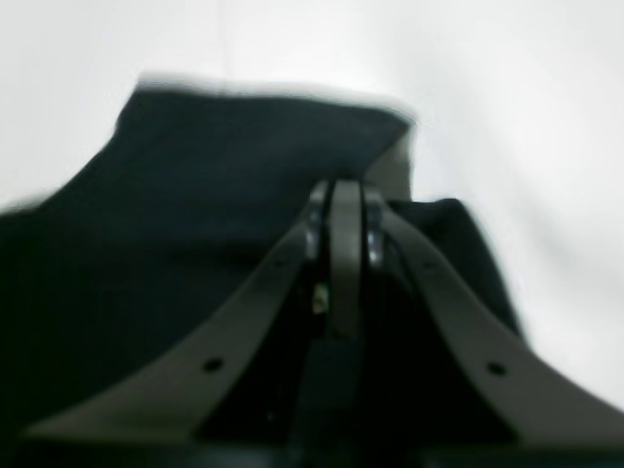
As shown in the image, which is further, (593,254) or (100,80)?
(100,80)

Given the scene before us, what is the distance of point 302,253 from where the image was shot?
0.089m

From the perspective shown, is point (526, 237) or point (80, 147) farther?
point (80, 147)

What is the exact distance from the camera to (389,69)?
0.210 m

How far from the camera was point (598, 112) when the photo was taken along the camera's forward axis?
0.582ft

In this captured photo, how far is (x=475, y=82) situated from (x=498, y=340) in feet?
0.602

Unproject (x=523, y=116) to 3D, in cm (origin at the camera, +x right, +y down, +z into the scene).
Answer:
(11.8, -6.6, 18.6)

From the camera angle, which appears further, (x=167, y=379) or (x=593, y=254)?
(x=593, y=254)

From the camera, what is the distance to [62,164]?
0.245 meters

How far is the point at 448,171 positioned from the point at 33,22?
0.293m

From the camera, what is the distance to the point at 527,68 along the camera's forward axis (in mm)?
190

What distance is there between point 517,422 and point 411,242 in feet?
0.164

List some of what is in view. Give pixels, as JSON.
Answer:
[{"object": "T-shirt", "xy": [131, 227]}]

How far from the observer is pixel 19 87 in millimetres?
260

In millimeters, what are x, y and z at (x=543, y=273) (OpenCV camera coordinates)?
(118, 20, 169)

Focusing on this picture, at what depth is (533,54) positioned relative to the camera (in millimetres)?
190

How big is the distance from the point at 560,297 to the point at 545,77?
12.2cm

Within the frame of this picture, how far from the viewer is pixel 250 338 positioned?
6.5 cm
